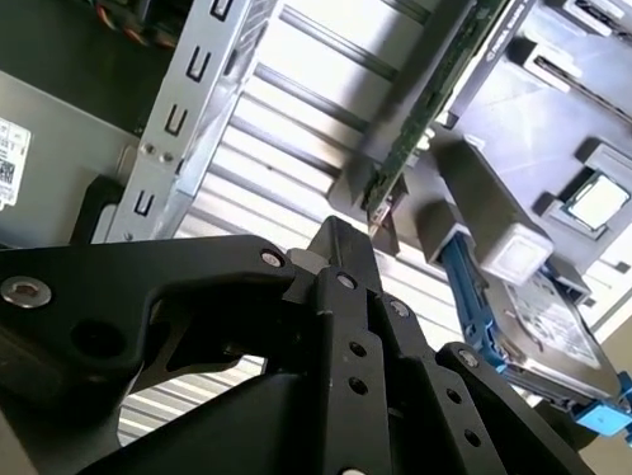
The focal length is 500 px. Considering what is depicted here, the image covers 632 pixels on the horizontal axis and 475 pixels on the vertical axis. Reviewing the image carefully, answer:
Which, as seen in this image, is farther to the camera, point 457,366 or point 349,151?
point 349,151

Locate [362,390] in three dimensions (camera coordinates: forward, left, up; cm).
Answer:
(8.1, -0.8, -2.5)

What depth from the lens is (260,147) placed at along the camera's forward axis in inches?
14.43

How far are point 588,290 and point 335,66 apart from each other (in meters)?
0.24

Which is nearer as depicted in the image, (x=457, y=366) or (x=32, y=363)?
(x=32, y=363)

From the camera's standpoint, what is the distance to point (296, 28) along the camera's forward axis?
0.33 m

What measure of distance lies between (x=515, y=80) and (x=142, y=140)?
9.95 inches

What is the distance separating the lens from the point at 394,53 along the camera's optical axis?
33.4 cm

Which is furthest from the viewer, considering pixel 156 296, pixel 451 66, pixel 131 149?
pixel 451 66

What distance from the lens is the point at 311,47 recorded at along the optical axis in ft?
1.09

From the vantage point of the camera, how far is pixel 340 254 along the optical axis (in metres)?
0.14

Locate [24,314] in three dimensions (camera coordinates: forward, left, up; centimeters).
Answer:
(6.7, 3.9, -1.0)

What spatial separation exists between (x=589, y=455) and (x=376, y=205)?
1.88 m

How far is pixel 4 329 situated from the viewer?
0.06 metres

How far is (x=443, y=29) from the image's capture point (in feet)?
1.06

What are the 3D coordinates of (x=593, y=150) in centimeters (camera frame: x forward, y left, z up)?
(34.7, -19.2, 6.0)

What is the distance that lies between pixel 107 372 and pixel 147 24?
157 millimetres

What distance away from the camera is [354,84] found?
13.55 inches

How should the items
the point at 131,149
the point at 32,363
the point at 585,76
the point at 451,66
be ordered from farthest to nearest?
the point at 585,76 > the point at 451,66 > the point at 131,149 > the point at 32,363

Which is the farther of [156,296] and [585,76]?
[585,76]

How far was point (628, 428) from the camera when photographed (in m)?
0.28

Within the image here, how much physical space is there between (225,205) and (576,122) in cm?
25.8

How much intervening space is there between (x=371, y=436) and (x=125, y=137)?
171mm
